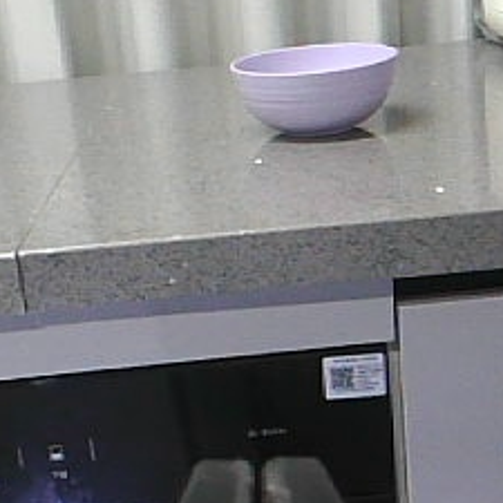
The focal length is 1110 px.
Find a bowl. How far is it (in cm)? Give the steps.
Location: (323, 88)
Opposite edges: (240, 89), (387, 89)
Size in pixels = 387 − 240 = 147 px
True size ≈ 11.5 cm
Depth = focal length × true size / size in pixels = 1110 × 11.5 / 147 = 86.8 cm
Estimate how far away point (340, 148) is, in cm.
84.2
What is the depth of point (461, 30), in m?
1.29
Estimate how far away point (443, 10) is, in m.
1.30
